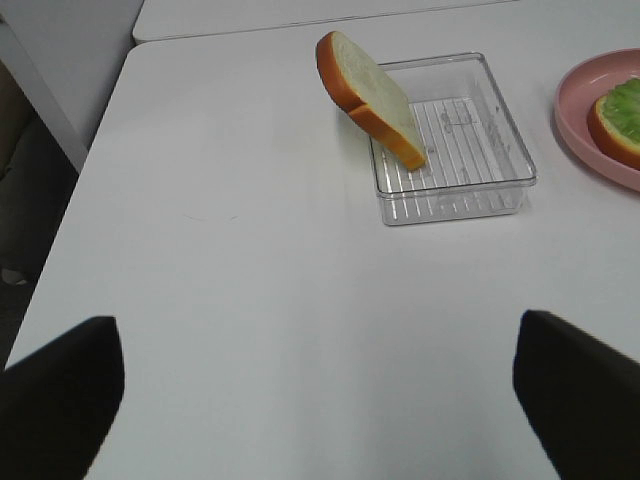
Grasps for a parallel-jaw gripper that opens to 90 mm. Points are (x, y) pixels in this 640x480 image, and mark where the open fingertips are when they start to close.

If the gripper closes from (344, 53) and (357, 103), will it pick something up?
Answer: No

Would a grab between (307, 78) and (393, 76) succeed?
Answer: Yes

